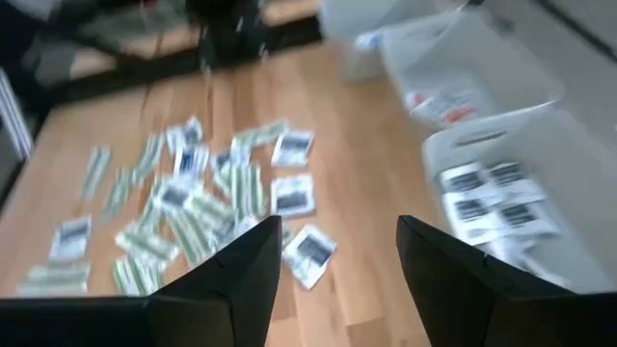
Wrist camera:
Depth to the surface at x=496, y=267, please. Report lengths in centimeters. 6.7
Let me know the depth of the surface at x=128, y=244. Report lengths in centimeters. 37.7
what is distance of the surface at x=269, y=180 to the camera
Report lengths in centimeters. 40.3
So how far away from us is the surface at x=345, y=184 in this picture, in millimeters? 384
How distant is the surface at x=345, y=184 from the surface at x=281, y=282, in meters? 0.137
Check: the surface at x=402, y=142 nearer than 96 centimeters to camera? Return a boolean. true
